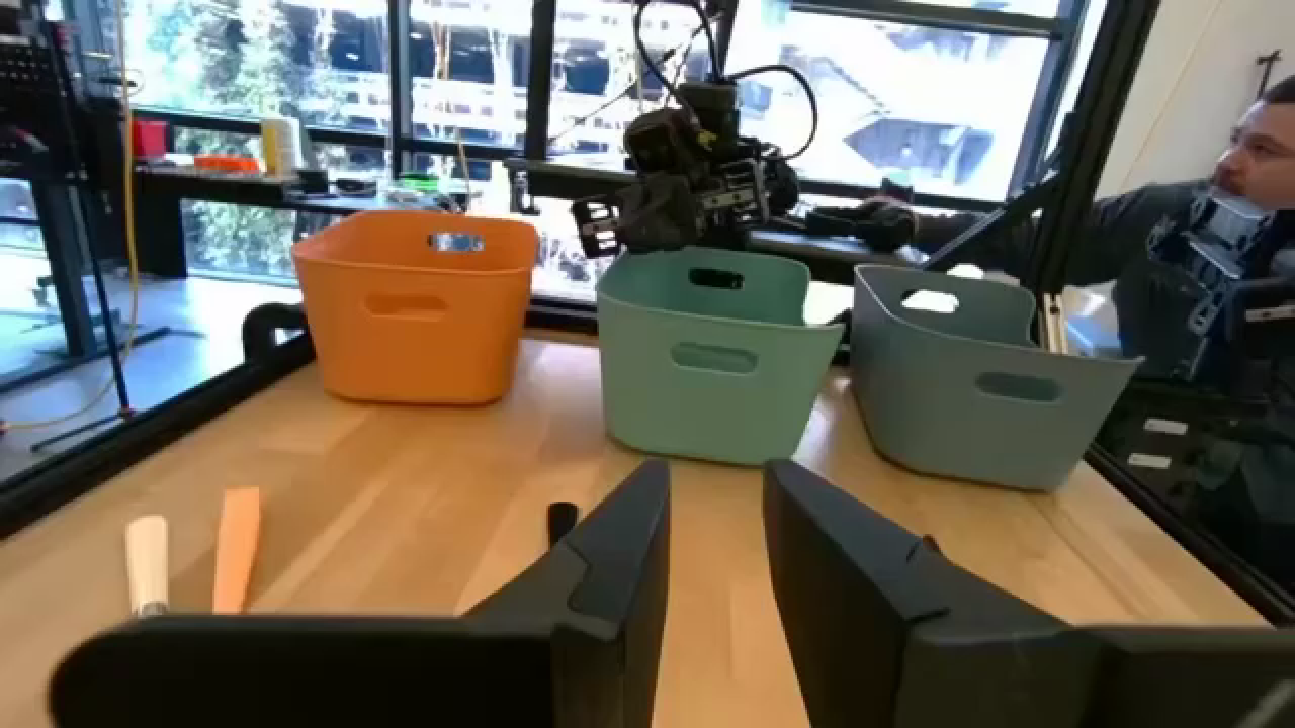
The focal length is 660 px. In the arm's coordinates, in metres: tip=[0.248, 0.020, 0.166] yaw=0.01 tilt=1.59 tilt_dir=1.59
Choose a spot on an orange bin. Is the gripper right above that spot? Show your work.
Orange bin: pixel (415, 276)
Where the gripper would land: below the image
Offset right in the image ≈ -0.188 m
Offset up in the image ≈ 0.396 m
Image right, in the arm's axes = (cos(yaw), sin(yaw)) = (cos(0.01), sin(0.01)) = (1.000, 0.010)
Image up, in the arm's axes = (-sin(yaw), cos(yaw)) = (-0.010, 1.000)
Move = offset right * image right + offset up * image up = -0.188 * (1.000, 0.010) + 0.396 * (-0.010, 1.000) = (-0.192, 0.394) m
Goal = tip + move = (0.248, 0.020) + (-0.192, 0.394) = (0.056, 0.414) m
Distance to move = sqrt((-0.192)^2 + 0.394^2) = 0.438 m
Lined up (within 0.02 m)? 0.438 >= 0.02, so no
